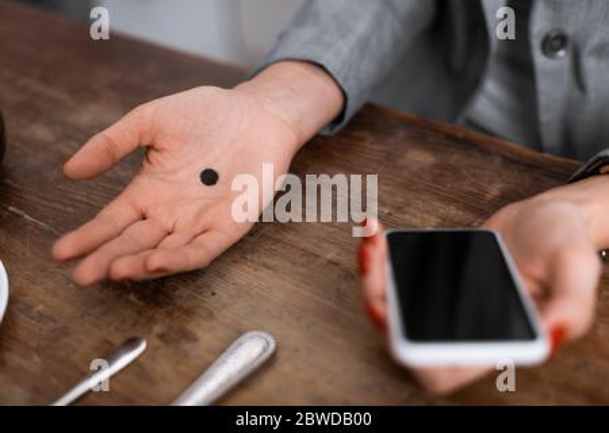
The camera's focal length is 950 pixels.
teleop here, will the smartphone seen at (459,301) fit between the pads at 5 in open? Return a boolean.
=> true
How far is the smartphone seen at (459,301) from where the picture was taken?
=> 44.8 cm
